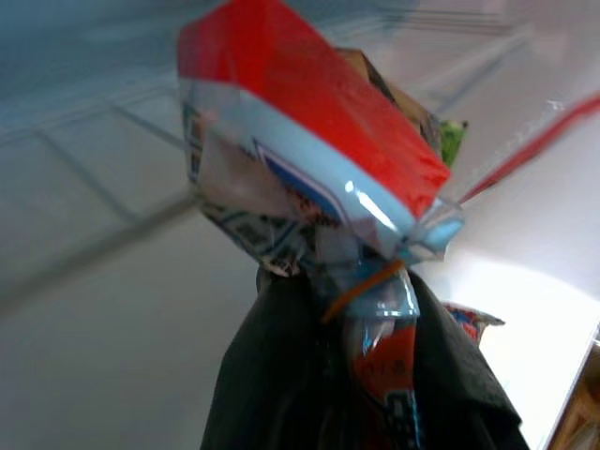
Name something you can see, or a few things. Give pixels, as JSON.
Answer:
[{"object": "red-and-white snack packet", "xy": [309, 178]}]

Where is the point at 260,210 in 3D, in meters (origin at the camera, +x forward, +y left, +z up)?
(0.069, 0.008, 0.003)

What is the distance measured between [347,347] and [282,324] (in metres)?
0.012

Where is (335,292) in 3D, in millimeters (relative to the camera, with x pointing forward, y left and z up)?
(68, -6, -12)

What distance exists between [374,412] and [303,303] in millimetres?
21

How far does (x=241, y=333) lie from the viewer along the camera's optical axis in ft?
0.222

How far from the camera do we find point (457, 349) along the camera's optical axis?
6.1 cm

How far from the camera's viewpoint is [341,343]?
6.7cm

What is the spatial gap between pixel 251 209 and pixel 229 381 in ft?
0.096

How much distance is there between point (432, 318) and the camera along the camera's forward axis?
0.214 feet

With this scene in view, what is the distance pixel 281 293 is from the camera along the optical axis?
0.071 meters

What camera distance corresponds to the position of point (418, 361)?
0.196 feet

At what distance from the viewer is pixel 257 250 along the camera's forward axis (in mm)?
76

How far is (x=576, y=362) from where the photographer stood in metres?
0.259
